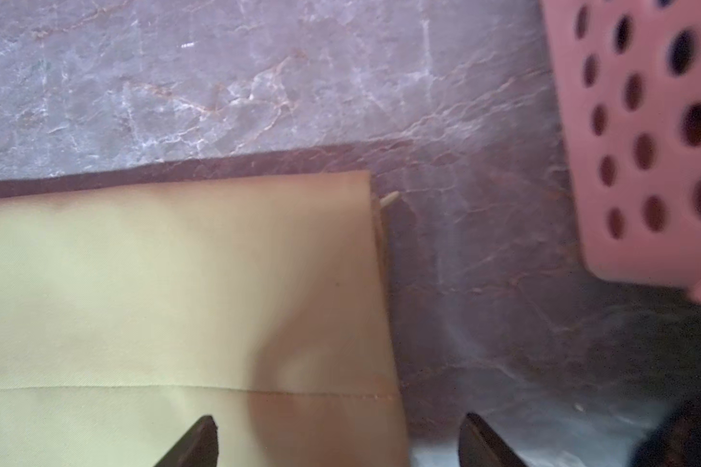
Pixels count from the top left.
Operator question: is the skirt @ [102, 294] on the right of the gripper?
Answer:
nope
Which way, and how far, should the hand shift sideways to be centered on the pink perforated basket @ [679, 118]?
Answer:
7.8 cm to the right
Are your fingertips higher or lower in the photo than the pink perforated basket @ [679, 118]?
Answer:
lower
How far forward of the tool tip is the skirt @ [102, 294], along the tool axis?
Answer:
4.8 cm
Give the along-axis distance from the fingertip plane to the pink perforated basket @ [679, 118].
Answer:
1.4 cm
